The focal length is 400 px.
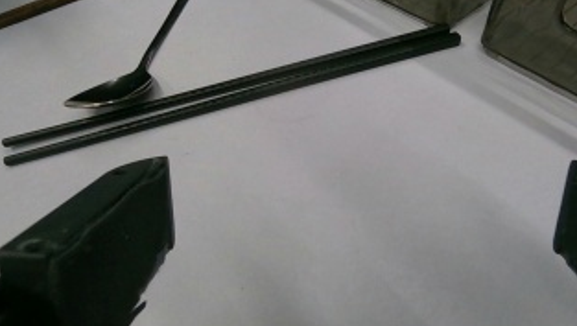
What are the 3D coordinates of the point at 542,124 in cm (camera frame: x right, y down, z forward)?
(11.8, -1.8, 17.5)

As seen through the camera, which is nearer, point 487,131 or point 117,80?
point 487,131

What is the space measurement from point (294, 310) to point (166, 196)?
7.4cm

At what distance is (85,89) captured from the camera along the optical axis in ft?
0.752

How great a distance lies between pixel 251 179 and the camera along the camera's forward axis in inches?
6.98

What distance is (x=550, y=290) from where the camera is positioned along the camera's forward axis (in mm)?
133

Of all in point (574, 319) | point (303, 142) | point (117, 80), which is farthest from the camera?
point (117, 80)

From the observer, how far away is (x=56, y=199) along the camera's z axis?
18.4 centimetres

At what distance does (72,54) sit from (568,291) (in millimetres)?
280

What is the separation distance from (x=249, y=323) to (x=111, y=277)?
8.0cm

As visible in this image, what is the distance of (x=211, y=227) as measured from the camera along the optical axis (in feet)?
0.542

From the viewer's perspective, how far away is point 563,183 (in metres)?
0.156

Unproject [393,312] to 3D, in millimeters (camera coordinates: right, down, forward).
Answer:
(36, 50, 136)

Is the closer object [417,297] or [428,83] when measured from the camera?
[417,297]

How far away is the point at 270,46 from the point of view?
0.766 ft

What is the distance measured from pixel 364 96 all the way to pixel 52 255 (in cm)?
16.6

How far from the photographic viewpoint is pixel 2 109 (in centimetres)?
22.7
